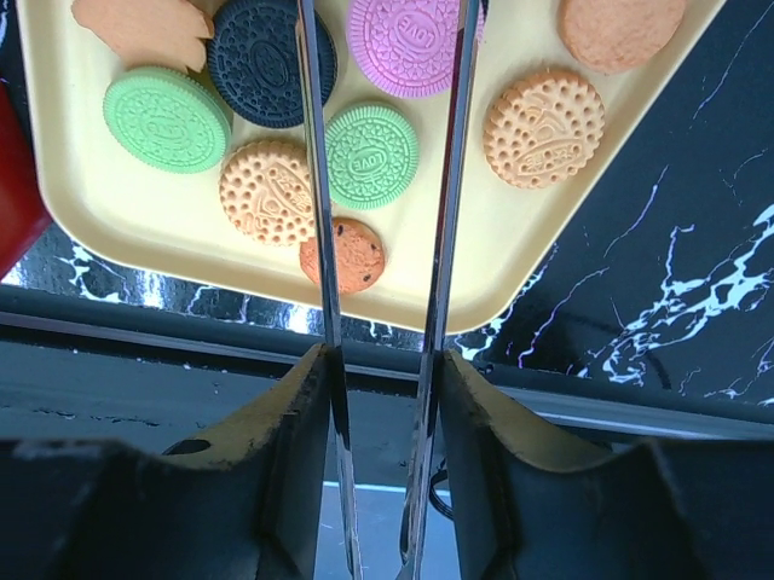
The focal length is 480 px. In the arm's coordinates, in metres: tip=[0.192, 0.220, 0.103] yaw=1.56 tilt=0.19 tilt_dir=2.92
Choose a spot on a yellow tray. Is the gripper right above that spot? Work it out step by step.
Yellow tray: pixel (140, 216)
Where the gripper would land: (379, 211)
Gap right in the picture ≈ -0.109 m
Gap up in the picture ≈ 0.002 m
Picture right, in the arm's axes = (cos(yaw), sin(yaw)) = (cos(1.56), sin(1.56)) = (0.011, 1.000)
Picture up, in the arm's axes = (-sin(yaw), cos(yaw)) = (-1.000, 0.011)
Move = gap right × picture right + gap up × picture up = -0.109 × (0.011, 1.000) + 0.002 × (-1.000, 0.011) = (-0.003, -0.109) m
New position = tip + move = (0.192, 0.220) + (-0.003, -0.109) = (0.189, 0.111) m
Length of the move = √((-0.003)² + (-0.109)²) = 0.109 m
Lined up (within 0.02 m)? 0.109 ≥ 0.02, so no
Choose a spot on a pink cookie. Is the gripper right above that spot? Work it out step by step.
Pink cookie: pixel (402, 39)
Where the gripper would land: (379, 211)
Gap right in the picture ≈ 0.009 m
Gap up in the picture ≈ 0.076 m
Picture right, in the arm's axes = (cos(yaw), sin(yaw)) = (cos(1.56), sin(1.56)) = (0.011, 1.000)
Picture up, in the arm's axes = (-sin(yaw), cos(yaw)) = (-1.000, 0.011)
Move = gap right × picture right + gap up × picture up = 0.009 × (0.011, 1.000) + 0.076 × (-1.000, 0.011) = (-0.076, 0.010) m
New position = tip + move = (0.192, 0.220) + (-0.076, 0.010) = (0.116, 0.230) m
Length of the move = √((-0.076)² + 0.010²) = 0.077 m
Lined up (within 0.02 m)? 0.077 ≥ 0.02, so no
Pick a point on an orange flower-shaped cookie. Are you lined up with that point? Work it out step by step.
Orange flower-shaped cookie: pixel (160, 33)
Where the gripper would land: (379, 211)
Gap right in the picture ≈ -0.071 m
Gap up in the picture ≈ 0.079 m
Picture right, in the arm's axes = (cos(yaw), sin(yaw)) = (cos(1.56), sin(1.56)) = (0.011, 1.000)
Picture up, in the arm's axes = (-sin(yaw), cos(yaw)) = (-1.000, 0.011)
Move = gap right × picture right + gap up × picture up = -0.071 × (0.011, 1.000) + 0.079 × (-1.000, 0.011) = (-0.080, -0.070) m
New position = tip + move = (0.192, 0.220) + (-0.080, -0.070) = (0.112, 0.150) m
Length of the move = √((-0.080)² + (-0.070)²) = 0.106 m
Lined up (within 0.02 m)? 0.106 ≥ 0.02, so no
